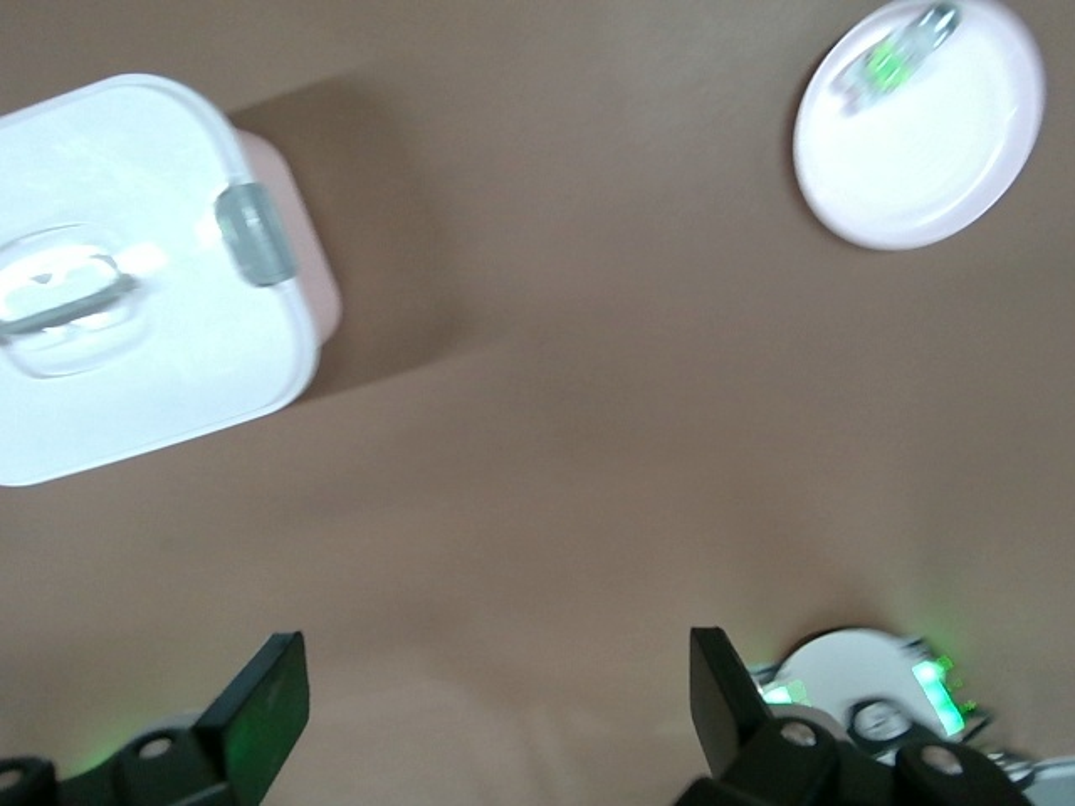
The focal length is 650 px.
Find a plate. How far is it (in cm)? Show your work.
Position in the image: (941, 151)
Edge pixels: (795, 125), (1040, 125)
Apparent size = 1040 - 795 = 245 px
Real size ≈ 18.9 cm
Depth = focal length × real size / apparent size = 650 × 18.9 / 245 = 50.1 cm
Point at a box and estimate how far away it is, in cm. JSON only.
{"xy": [136, 286], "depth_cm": 45.0}
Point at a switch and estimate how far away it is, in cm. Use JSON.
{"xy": [901, 49], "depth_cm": 48.6}
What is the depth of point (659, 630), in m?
0.703
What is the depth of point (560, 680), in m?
0.732
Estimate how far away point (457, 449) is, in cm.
64.5
